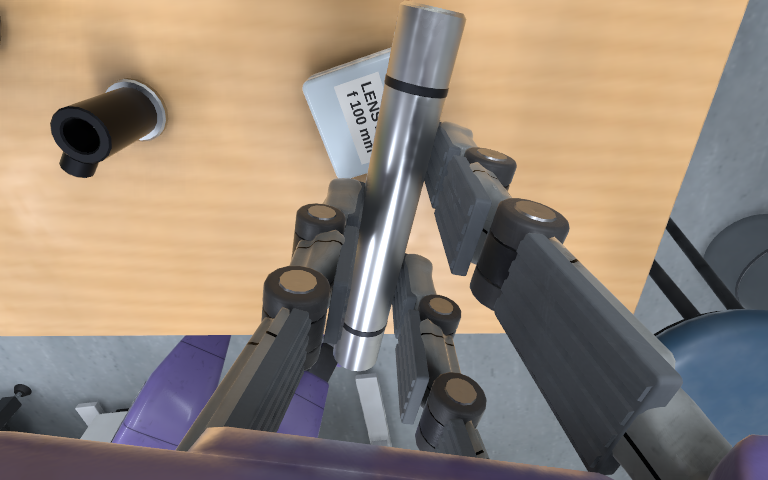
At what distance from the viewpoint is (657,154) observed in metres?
0.24

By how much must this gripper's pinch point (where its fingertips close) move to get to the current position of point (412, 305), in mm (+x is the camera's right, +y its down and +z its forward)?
(9, 25, 2)

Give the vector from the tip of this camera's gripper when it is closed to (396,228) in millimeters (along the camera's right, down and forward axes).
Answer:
(3, -2, 2)

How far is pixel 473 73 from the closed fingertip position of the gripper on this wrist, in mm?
119

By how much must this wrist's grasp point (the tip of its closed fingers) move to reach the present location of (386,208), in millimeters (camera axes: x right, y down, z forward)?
(0, -9, -2)

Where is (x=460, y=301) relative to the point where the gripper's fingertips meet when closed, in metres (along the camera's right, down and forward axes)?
(0.051, 0.044, 0.143)

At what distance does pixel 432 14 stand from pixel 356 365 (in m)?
0.13

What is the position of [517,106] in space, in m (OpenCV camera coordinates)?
(0.071, -0.071, 0.227)

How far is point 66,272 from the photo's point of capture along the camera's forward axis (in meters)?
0.28

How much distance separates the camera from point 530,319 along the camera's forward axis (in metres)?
0.08

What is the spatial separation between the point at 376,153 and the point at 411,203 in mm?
21

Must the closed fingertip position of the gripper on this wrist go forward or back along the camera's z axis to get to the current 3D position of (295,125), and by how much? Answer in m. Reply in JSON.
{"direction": "forward", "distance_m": 0.084}

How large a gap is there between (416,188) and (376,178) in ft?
0.05

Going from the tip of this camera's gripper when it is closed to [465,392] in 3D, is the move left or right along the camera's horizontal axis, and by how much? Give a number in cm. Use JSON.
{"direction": "right", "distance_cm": 2.1}

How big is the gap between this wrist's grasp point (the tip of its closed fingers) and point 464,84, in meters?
0.12

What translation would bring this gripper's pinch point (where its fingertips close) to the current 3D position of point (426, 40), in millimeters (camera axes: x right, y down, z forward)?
(11, -54, -28)

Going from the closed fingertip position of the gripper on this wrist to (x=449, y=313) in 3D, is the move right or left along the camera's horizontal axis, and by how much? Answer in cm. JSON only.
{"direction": "right", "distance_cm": 2.1}

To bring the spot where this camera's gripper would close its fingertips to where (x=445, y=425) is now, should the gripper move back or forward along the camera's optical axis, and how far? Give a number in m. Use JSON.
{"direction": "back", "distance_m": 0.040}

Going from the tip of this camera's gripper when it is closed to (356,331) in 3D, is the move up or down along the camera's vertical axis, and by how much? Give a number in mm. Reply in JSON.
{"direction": "down", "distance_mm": 38}

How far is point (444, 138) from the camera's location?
0.426 feet
